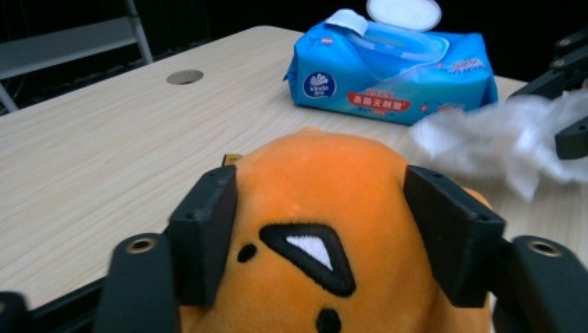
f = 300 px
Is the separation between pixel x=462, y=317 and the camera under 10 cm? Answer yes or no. yes
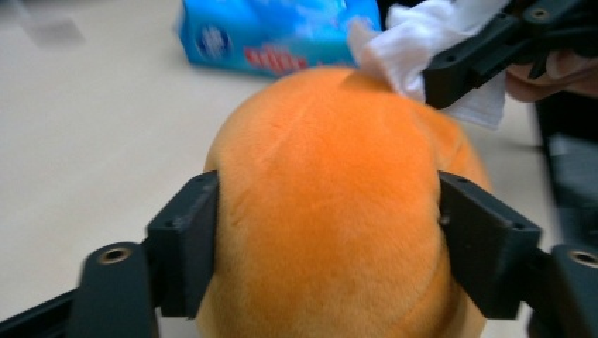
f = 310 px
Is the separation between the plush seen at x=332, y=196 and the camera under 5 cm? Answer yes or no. no
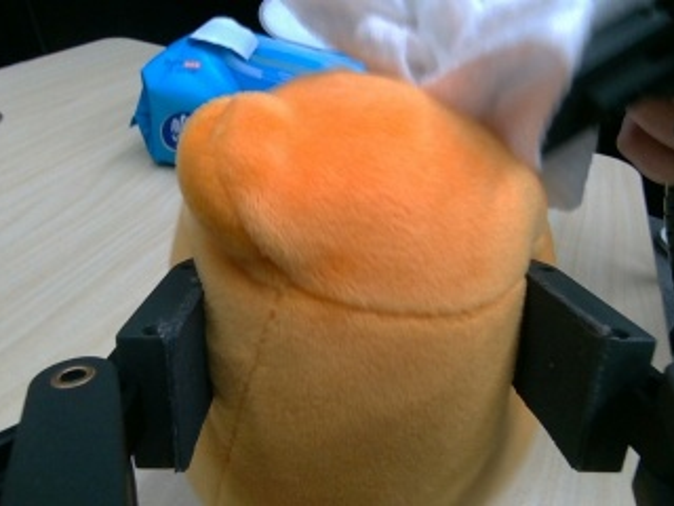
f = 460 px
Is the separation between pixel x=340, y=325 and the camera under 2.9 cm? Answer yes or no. no
